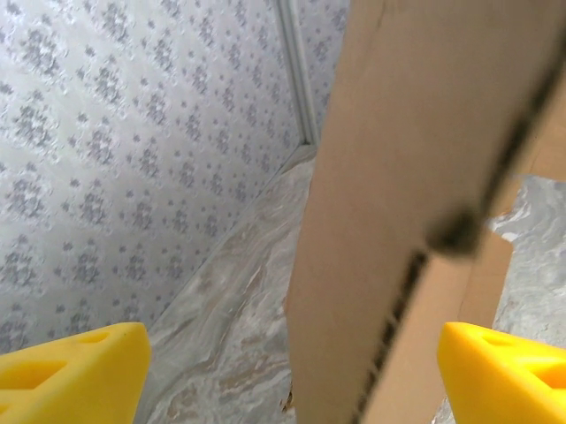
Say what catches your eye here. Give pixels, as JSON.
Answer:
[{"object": "cardboard panel", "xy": [398, 177]}]

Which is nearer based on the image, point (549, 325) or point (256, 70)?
point (549, 325)

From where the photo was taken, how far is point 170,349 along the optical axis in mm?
557

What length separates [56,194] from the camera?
1.455 feet

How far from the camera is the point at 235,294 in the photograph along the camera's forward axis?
0.614 meters

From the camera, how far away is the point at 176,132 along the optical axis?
1.970 ft

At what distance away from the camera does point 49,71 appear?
0.415m

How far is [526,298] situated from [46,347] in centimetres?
59.2

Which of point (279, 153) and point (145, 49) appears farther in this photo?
point (279, 153)

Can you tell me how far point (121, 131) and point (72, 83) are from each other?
88mm

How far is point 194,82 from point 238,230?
0.307 metres

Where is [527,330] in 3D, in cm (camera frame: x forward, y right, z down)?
(46.5, 32.6, 16.0)

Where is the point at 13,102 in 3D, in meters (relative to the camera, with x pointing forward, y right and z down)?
(0.390, -0.311, -0.126)

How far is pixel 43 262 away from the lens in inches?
17.45

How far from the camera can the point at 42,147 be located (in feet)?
1.381

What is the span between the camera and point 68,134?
44.5 centimetres

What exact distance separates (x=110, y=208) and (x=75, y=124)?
0.127 m

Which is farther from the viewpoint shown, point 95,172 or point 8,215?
point 95,172
